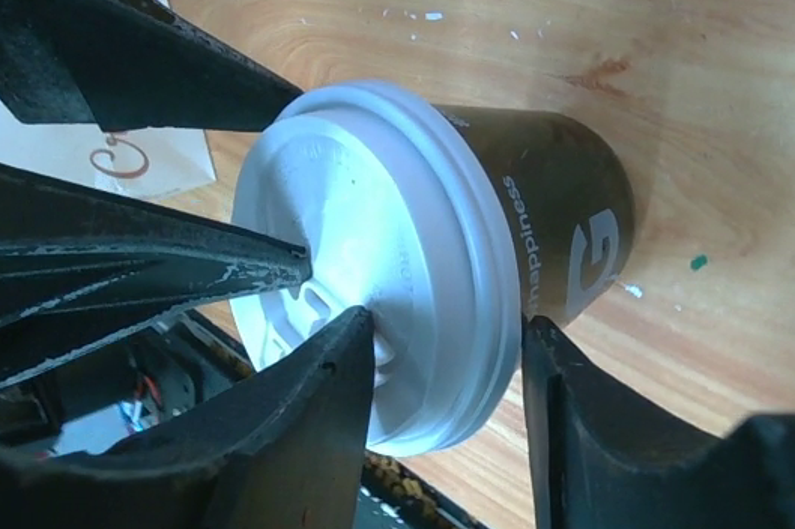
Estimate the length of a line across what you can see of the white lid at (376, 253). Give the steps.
True span ≈ 8.3 cm
Endpoints: (376, 83), (376, 450)
Span in pixels = 450 − 83 = 367 px
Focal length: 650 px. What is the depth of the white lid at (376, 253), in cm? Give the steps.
Distance from the camera = focal length × true span / span in pixels = 650 × 8.3 / 367 = 14.7 cm
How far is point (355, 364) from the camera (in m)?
0.126
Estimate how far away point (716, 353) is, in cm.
20.2
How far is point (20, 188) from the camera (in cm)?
11.3
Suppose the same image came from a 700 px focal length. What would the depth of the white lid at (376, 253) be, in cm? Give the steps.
Distance from the camera = focal length × true span / span in pixels = 700 × 8.3 / 367 = 15.8 cm
